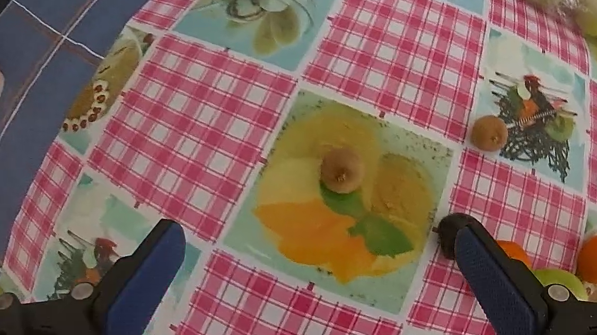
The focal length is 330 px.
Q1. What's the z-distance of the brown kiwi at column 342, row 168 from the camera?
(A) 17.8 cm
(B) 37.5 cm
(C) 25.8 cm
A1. (A)

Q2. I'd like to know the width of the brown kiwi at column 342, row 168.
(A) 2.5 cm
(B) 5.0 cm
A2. (A)

